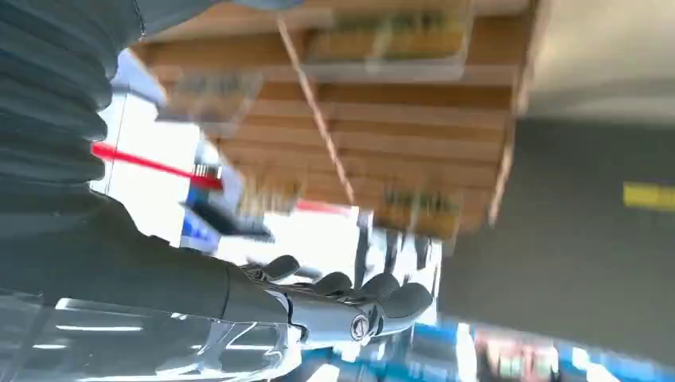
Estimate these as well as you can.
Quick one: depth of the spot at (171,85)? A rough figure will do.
8 inches.

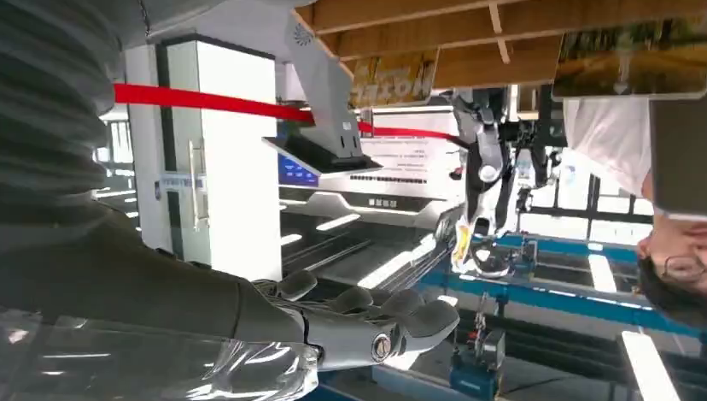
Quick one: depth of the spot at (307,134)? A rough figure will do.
58 inches.

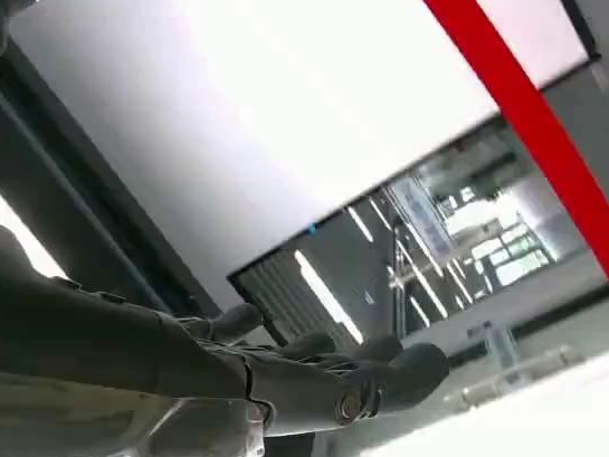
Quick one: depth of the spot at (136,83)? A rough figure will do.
107 inches.

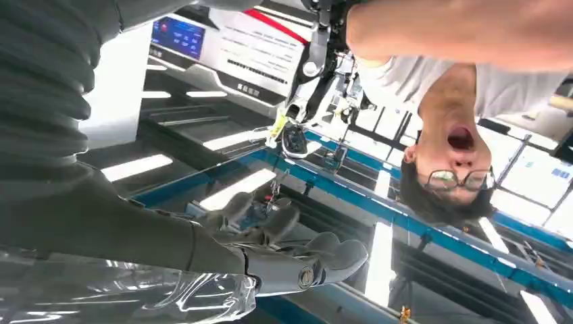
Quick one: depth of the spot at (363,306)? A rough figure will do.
91 inches.

